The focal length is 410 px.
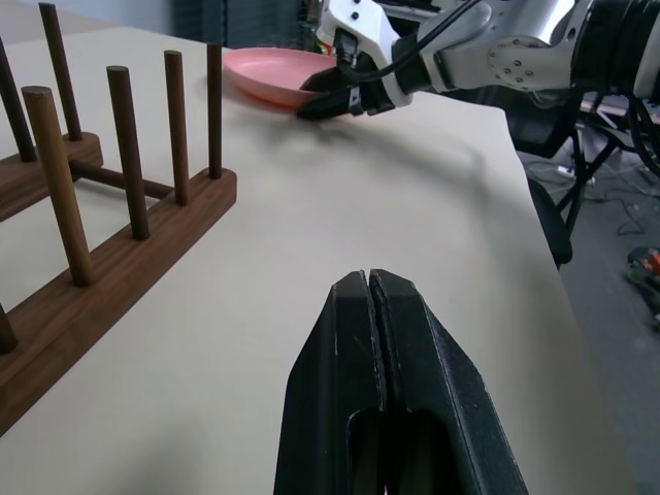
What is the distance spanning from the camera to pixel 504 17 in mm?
288

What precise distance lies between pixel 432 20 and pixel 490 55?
0.195 ft

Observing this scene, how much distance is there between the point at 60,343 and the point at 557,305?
9.61 inches

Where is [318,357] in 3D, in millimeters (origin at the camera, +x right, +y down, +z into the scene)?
(-2, 18, 68)

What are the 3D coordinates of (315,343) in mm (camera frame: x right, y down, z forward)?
(-2, 17, 72)

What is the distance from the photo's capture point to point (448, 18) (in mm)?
313

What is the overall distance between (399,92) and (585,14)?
14.5 centimetres

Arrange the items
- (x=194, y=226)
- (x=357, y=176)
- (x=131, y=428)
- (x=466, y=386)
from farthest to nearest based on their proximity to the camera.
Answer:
(x=357, y=176) → (x=194, y=226) → (x=131, y=428) → (x=466, y=386)

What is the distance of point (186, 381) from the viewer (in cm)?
15.5

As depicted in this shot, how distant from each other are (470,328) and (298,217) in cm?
12.3

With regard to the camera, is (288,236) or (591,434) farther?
(288,236)

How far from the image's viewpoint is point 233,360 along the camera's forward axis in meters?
0.17

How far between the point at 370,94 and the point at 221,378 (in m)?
0.30

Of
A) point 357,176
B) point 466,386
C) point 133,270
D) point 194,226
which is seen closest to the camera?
point 466,386

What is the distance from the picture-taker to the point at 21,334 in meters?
0.14

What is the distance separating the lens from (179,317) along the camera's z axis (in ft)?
0.59

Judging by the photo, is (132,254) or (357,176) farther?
(357,176)

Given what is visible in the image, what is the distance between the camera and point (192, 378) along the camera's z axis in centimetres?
15.6

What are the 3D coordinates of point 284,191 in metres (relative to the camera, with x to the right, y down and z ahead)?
(-0.031, -0.040, 0.287)

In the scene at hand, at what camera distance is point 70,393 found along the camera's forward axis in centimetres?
14.4

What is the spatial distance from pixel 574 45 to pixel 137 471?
33.7 cm

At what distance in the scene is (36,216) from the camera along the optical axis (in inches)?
8.89

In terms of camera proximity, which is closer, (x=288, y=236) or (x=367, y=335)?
(x=367, y=335)
